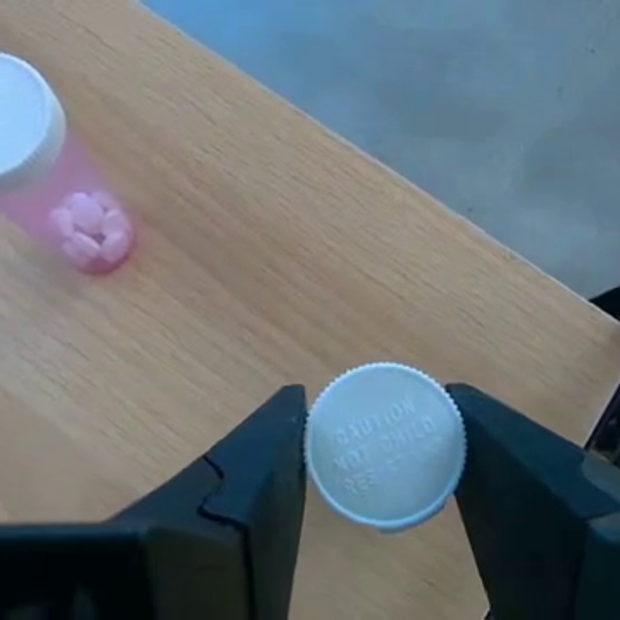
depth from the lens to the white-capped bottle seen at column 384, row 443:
3.6 inches
